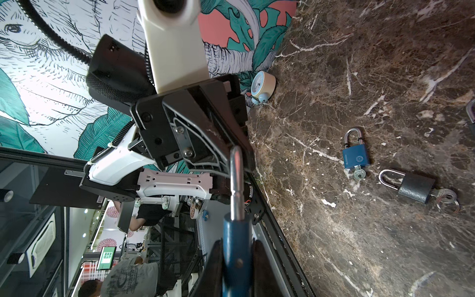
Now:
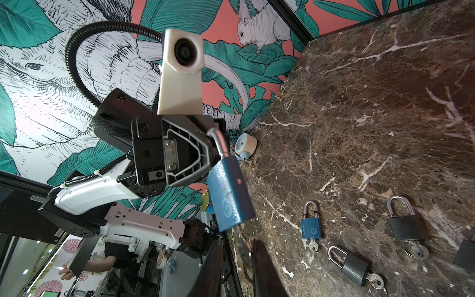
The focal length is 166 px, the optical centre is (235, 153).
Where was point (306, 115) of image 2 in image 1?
[339, 29]
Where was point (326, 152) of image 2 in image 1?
[371, 67]
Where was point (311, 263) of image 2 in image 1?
[357, 190]
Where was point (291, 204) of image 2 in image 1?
[327, 137]
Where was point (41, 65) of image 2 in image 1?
[20, 25]
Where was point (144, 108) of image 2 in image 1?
moved
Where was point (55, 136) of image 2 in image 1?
[64, 108]
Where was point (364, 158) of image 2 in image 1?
[430, 60]
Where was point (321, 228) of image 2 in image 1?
[368, 154]
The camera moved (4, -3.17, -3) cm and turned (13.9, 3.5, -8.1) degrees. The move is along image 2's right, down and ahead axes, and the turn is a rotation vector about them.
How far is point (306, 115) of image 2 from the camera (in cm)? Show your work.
Match in image 1: (339, 29)
Lens distortion: small, but non-square pixels can throw off triangulation
Estimated depth ≈ 48.9 cm
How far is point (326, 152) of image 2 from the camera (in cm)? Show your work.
Match in image 1: (371, 67)
Lens distortion: small, but non-square pixels can throw off triangulation
Estimated depth ≈ 38.3 cm
